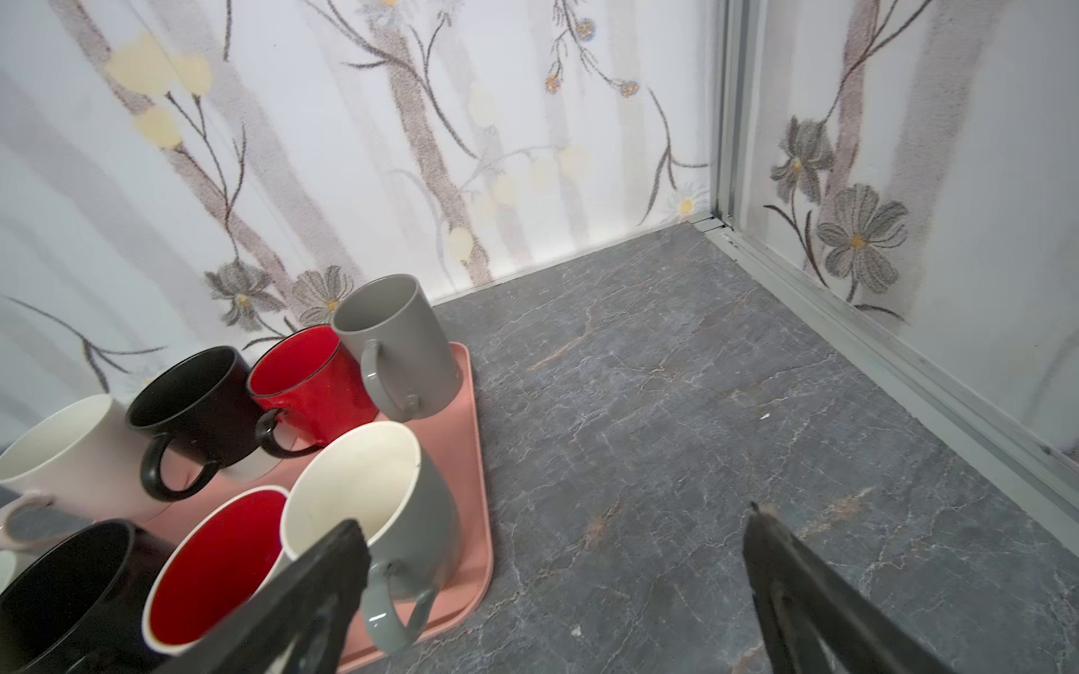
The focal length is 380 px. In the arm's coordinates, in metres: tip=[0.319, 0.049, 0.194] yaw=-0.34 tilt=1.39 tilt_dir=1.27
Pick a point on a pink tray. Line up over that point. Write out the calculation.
Pink tray: pixel (467, 455)
Going straight down, the gripper lands: below the image
Offset right in the image: about -0.118 m
Offset up in the image: about 0.158 m
Image right, in the arm's axes = (cos(yaw), sin(yaw)) = (cos(-0.34), sin(-0.34)) = (0.943, -0.333)
Image up, in the arm's axes = (-sin(yaw), cos(yaw)) = (0.333, 0.943)
Move = offset right * image right + offset up * image up = -0.118 * (0.943, -0.333) + 0.158 * (0.333, 0.943) = (-0.059, 0.188) m
Target = tip + move = (0.319, 0.049) + (-0.059, 0.188) = (0.260, 0.237) m
Length of the move = sqrt((-0.059)^2 + 0.188^2) = 0.197 m
Lined up to begin with (within 0.02 m)? 0.197 >= 0.02, so no
